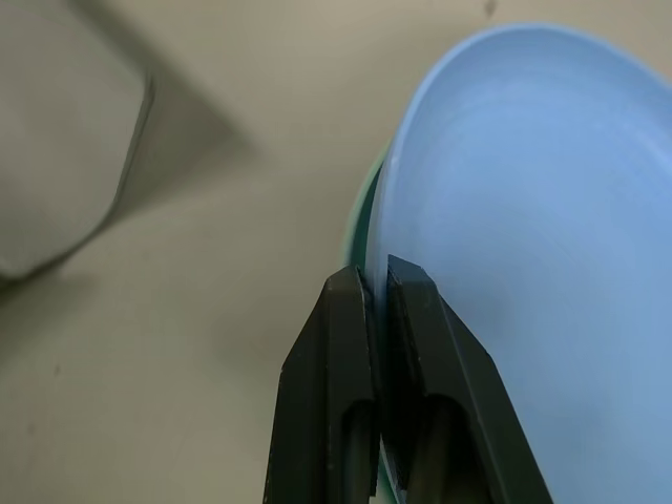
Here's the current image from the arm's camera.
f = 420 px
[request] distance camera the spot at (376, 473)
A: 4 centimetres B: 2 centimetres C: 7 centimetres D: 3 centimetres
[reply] C
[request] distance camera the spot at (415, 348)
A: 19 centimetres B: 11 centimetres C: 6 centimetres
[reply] C
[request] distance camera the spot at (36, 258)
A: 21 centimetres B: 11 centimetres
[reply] B
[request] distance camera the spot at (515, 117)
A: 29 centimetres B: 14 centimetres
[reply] B
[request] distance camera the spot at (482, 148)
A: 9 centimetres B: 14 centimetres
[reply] B
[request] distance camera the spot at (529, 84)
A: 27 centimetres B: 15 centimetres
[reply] B
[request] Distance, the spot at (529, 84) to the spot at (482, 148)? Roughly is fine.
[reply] 4 centimetres
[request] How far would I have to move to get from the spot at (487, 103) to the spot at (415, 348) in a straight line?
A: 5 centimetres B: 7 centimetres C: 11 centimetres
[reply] C
